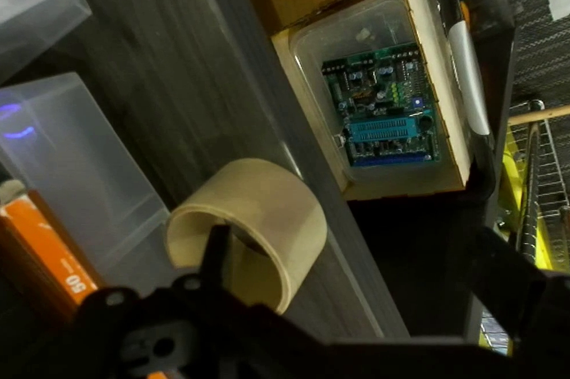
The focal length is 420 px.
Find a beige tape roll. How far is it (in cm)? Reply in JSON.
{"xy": [255, 198], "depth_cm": 17.2}
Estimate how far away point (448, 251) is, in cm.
40.4
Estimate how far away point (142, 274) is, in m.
0.21
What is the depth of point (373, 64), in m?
0.42
